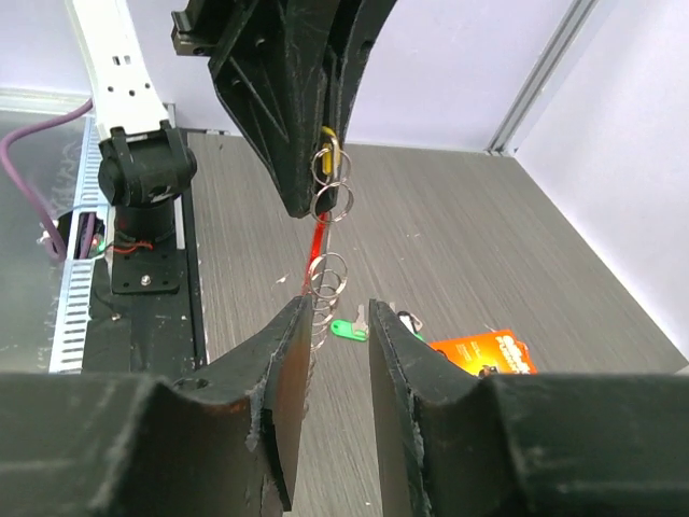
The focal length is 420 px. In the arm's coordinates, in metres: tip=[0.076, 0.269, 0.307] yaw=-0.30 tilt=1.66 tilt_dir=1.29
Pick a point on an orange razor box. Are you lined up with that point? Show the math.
Orange razor box: at (496, 352)
Going straight down, the gripper lands: below the image
Error right in the image ≈ 0.265 m
Error up in the image ≈ 0.190 m
Image right, in the arm's axes = (cos(yaw), sin(yaw)) = (cos(-0.30), sin(-0.30)) = (0.955, -0.296)
Image up, in the arm's axes = (-sin(yaw), cos(yaw)) = (0.296, 0.955)
Move = error right · image right + error up · image up = 0.265 · (0.955, -0.296) + 0.190 · (0.296, 0.955) = (0.309, 0.103) m
New position = tip + move = (0.076, 0.269) + (0.309, 0.103) = (0.385, 0.372) m
Length of the move = √(0.309² + 0.103²) = 0.326 m
Lined up (within 0.02 m)? 0.326 ≥ 0.02, so no
